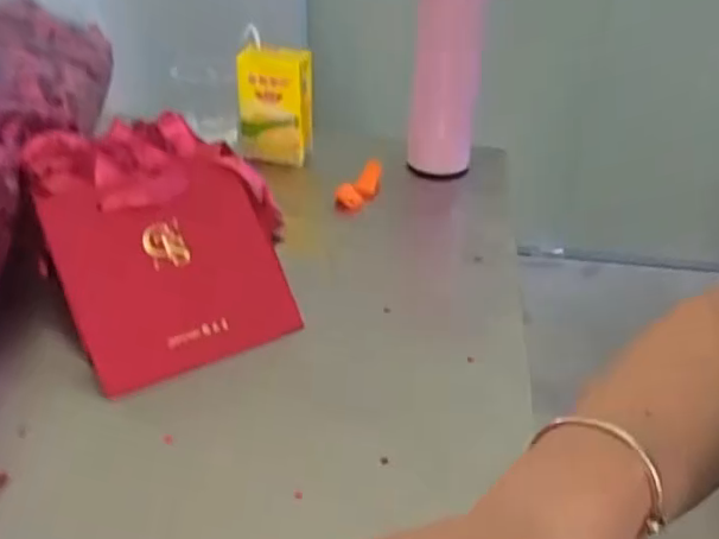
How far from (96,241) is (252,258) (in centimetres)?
10.6

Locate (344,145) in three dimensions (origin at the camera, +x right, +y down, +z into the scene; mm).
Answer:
(-17, -140, 797)

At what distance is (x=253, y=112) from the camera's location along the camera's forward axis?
695mm

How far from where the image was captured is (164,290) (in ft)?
1.59

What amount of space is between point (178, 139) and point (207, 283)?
0.487 feet

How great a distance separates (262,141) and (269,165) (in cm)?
2.8

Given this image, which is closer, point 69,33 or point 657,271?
point 69,33

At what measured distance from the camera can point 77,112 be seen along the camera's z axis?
621mm

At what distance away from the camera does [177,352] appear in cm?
47.2

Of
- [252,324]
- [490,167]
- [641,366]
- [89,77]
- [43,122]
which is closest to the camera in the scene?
[641,366]

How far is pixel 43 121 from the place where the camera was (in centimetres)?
59.6

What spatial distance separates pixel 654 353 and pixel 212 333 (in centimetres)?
28.2

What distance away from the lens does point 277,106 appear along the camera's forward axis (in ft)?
2.24

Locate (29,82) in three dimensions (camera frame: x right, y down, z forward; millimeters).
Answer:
(-278, -157, 597)

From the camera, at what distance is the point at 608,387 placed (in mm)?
301

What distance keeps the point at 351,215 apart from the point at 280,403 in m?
0.20

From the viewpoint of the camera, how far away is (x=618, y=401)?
0.960ft

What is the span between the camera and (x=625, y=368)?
1.024 ft

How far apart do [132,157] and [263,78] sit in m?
0.20

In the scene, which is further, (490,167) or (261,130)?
(490,167)

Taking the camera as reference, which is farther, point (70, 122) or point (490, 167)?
point (490, 167)

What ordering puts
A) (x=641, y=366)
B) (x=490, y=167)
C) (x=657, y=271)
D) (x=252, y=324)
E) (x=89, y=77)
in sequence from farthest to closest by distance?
(x=657, y=271), (x=490, y=167), (x=89, y=77), (x=252, y=324), (x=641, y=366)

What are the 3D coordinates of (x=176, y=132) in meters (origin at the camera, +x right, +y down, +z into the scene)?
(-0.149, -0.111, 0.576)
